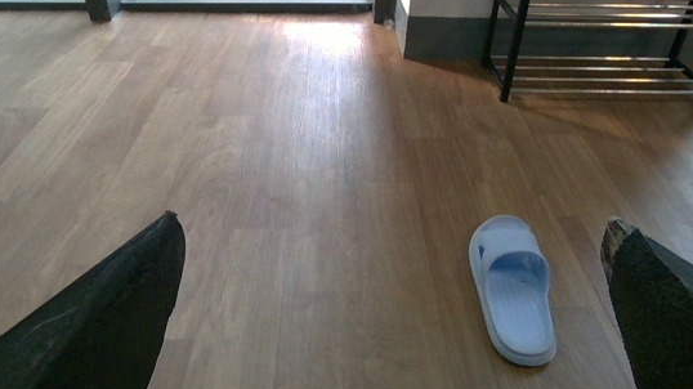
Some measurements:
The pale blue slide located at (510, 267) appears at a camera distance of seventy-three centimetres.
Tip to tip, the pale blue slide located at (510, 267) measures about twenty-two centimetres.
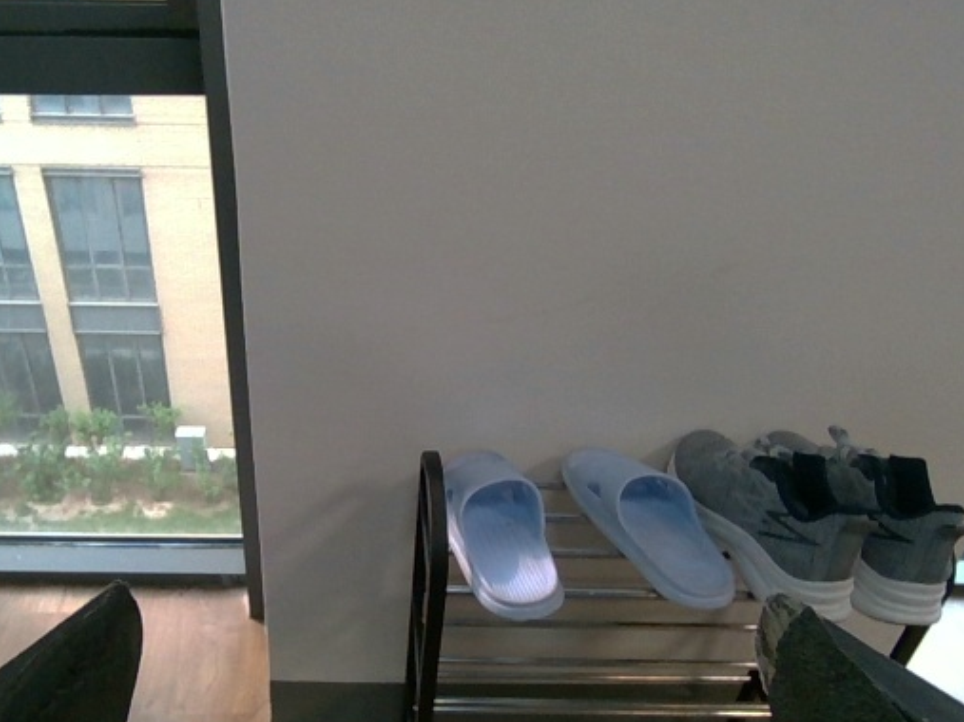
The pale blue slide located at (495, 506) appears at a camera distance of seventy-two centimetres.
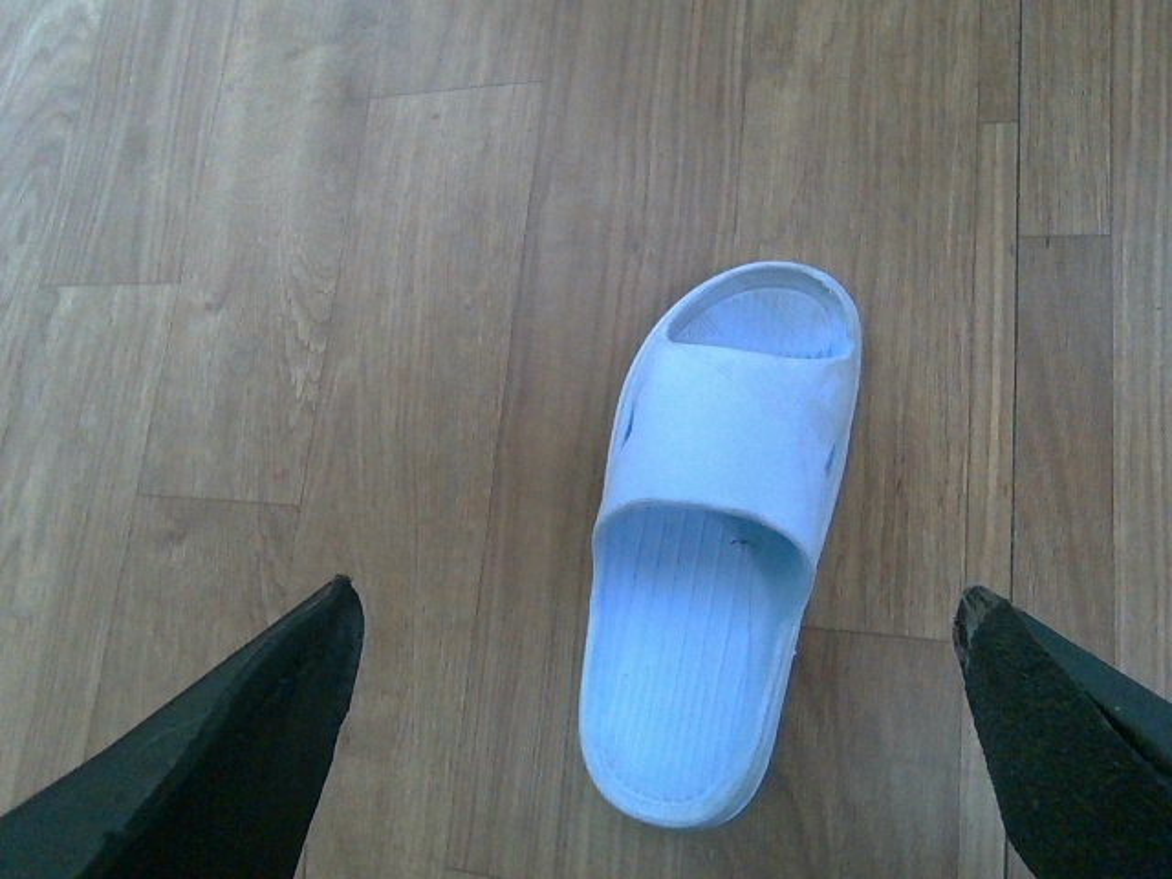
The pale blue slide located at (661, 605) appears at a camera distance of twenty-nine centimetres.
